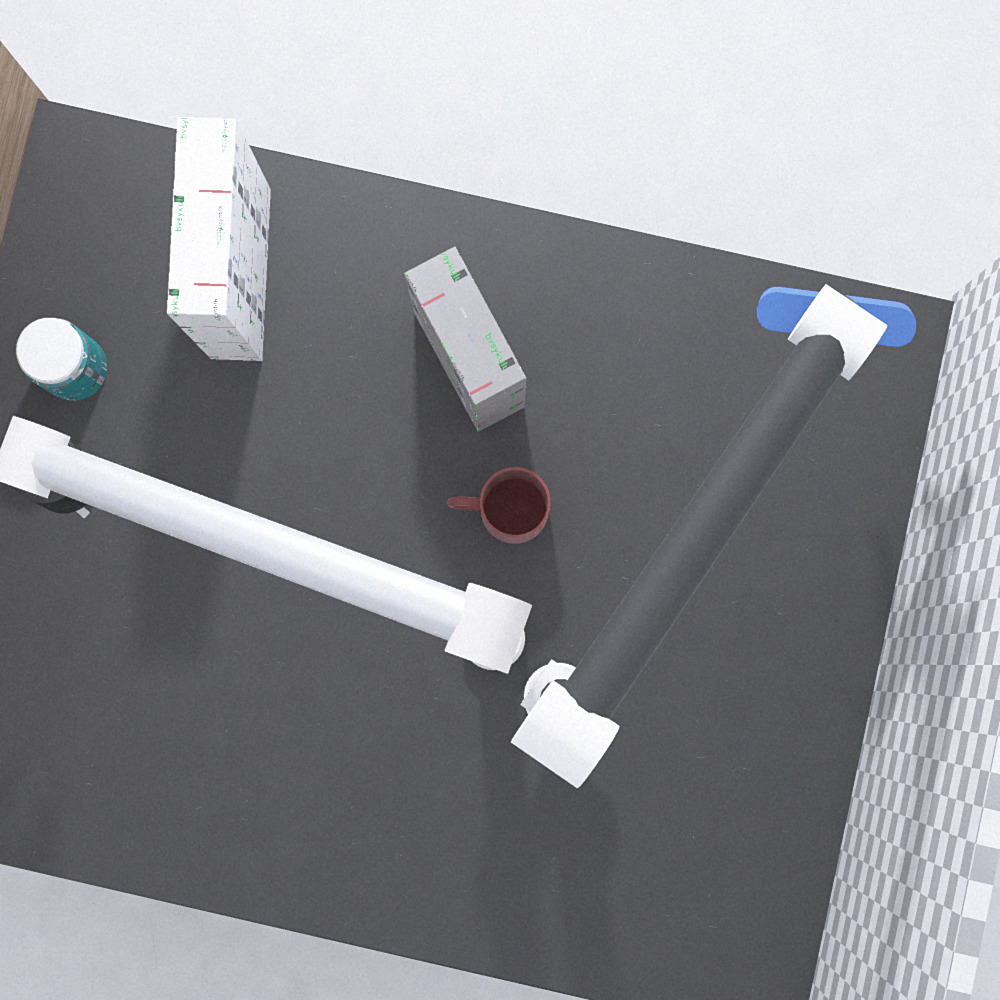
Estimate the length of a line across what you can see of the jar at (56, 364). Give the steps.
Physical span ≈ 7.4 cm
Endpoints: (42, 387), (80, 330)
Span in the image = √((80 - 42)² + (387 - 330)²) = 69 px
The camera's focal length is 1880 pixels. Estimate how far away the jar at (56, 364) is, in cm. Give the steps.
Depth = focal length × physical span / span in the image = 1880 × 7.4 / 69 = 201.6 cm
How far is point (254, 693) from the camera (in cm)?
211.2
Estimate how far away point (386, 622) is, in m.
2.119
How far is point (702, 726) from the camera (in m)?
2.108
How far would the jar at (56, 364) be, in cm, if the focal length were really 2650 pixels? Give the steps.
Depth = focal length × physical span / span in the image = 2650 × 7.4 / 69 = 284.2 cm
